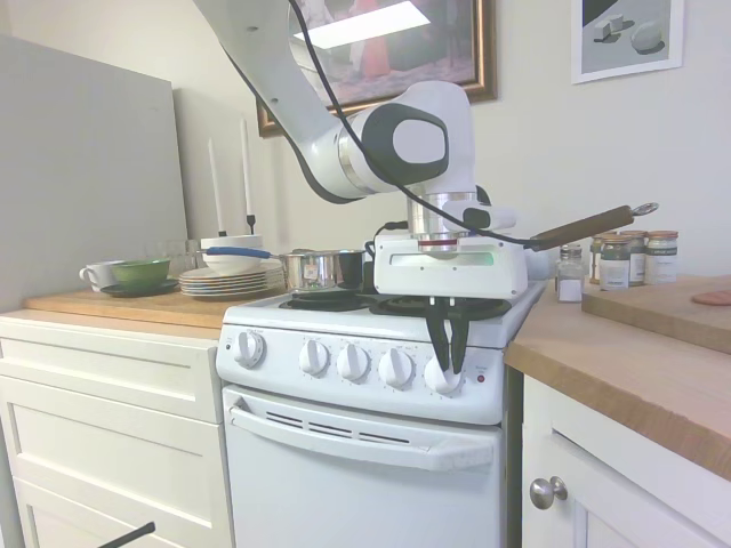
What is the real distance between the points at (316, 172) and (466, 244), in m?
0.197
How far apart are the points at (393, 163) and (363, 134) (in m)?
0.042
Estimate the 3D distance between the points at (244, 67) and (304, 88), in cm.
7.4
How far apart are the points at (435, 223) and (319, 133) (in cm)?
17.6
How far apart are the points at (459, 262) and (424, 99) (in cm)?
18.9
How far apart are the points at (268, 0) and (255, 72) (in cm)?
8.9
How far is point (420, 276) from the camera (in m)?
0.573
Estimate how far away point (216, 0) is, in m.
0.394
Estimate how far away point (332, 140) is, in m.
0.506
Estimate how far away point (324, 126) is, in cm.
54.5
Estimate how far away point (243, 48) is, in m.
0.448
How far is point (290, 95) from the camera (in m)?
0.513
